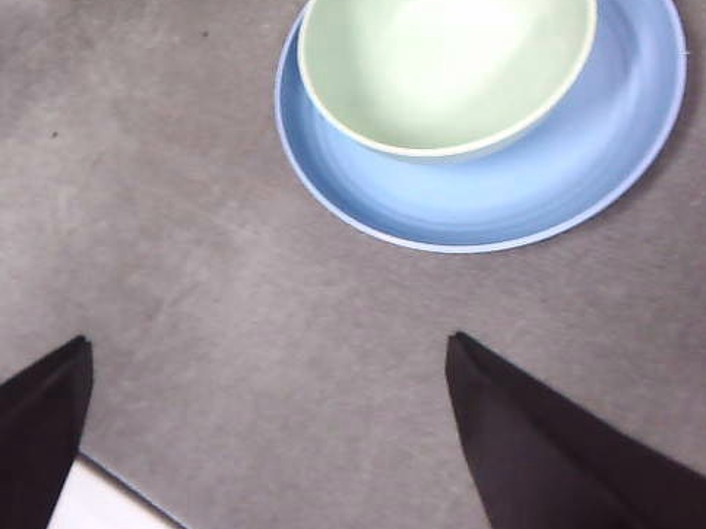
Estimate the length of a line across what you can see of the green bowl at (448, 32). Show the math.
True size: about 13.9 cm
Opposite edges: (301, 32), (594, 32)
Size in pixels = 594 - 301 = 293 px
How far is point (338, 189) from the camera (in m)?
0.355
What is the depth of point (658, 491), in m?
0.072
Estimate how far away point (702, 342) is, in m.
0.286
